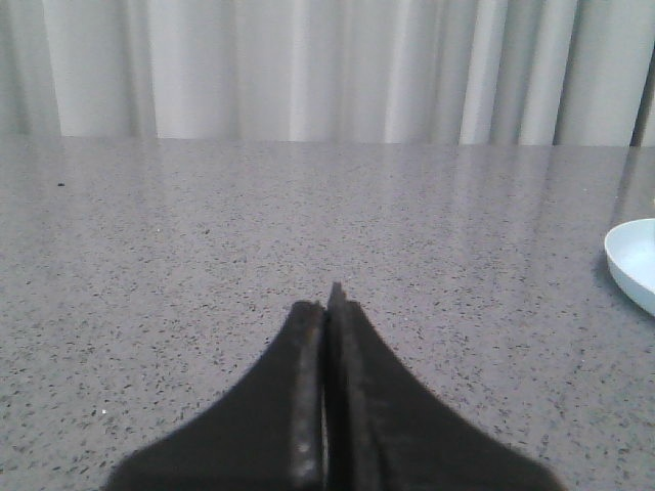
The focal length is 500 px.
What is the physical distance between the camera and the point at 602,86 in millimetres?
711

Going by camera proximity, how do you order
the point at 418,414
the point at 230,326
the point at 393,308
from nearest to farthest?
the point at 418,414, the point at 230,326, the point at 393,308

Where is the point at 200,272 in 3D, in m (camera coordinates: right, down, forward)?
(-0.086, 0.033, 0.335)

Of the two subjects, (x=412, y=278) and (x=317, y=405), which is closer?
(x=317, y=405)

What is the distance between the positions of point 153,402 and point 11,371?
7.4 cm

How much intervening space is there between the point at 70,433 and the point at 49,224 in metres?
0.245

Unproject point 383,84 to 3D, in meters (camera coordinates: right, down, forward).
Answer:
(0.076, -0.191, 0.694)

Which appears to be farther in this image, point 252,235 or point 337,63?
point 337,63

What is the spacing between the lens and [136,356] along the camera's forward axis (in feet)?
0.825

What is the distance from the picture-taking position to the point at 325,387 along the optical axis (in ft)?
0.348

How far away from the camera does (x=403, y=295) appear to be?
0.314 m

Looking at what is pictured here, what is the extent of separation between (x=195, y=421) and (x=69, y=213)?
1.357 feet

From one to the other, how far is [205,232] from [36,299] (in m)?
0.129

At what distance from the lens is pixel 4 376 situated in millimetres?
235

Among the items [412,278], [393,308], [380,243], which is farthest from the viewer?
[380,243]

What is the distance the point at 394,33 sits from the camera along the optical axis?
66.3cm

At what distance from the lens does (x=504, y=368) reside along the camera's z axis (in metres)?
0.250

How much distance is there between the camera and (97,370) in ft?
0.790

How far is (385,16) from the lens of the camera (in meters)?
0.663

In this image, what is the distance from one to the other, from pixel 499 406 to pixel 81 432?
178 mm

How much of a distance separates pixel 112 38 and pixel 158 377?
22.19 inches

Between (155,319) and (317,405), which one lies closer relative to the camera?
(317,405)

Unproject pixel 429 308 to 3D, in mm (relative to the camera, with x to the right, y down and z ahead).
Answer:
(60, 51, 300)
